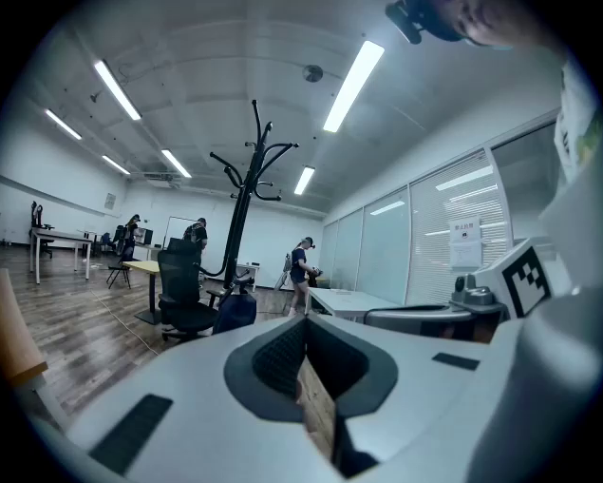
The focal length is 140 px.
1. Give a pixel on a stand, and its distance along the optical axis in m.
(x=248, y=179), 0.5 m
